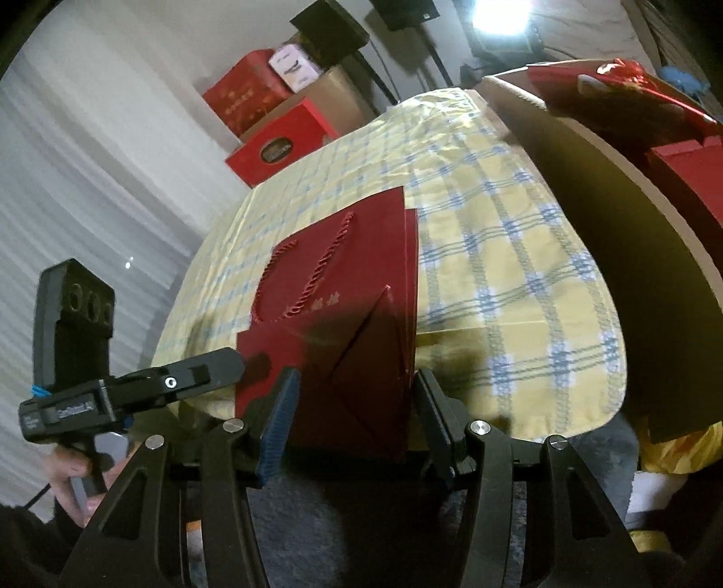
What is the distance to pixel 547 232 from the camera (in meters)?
0.135

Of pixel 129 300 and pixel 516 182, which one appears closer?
pixel 516 182

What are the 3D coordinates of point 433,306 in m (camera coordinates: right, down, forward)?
(0.045, 0.004, 0.156)

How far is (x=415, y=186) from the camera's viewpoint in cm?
22.8

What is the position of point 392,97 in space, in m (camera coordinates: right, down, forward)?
(0.134, -0.726, 0.797)

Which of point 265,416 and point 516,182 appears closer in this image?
point 265,416

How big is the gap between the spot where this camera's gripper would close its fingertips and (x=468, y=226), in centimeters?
12.3

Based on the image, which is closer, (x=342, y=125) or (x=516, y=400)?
(x=516, y=400)

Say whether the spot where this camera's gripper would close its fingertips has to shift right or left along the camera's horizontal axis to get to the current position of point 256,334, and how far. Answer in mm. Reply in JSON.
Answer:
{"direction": "left", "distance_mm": 65}

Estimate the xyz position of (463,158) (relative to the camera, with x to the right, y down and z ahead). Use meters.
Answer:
(0.098, -0.126, 0.212)

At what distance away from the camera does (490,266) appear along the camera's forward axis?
0.485ft

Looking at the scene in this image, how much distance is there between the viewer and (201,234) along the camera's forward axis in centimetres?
59.6

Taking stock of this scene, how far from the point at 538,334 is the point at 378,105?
3.695 ft

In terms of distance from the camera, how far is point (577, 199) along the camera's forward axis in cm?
14.3

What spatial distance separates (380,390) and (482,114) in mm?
304

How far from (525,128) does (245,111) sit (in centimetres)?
81.3

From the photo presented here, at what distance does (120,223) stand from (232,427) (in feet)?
2.279

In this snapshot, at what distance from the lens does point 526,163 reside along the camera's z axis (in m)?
0.171

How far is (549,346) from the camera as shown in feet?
0.343

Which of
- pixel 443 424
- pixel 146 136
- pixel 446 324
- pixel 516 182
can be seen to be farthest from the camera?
pixel 146 136

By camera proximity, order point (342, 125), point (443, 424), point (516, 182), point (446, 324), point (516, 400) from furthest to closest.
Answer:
point (342, 125)
point (516, 182)
point (446, 324)
point (516, 400)
point (443, 424)

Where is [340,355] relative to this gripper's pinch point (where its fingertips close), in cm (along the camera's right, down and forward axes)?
(-0.8, -0.9, 0.6)

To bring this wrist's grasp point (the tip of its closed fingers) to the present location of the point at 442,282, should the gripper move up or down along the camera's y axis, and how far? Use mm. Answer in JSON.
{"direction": "up", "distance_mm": 47}

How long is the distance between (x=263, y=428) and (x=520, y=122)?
0.306 meters

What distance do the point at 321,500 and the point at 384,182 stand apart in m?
0.282

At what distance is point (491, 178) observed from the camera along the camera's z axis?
18.3cm

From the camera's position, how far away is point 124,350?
1.655 ft
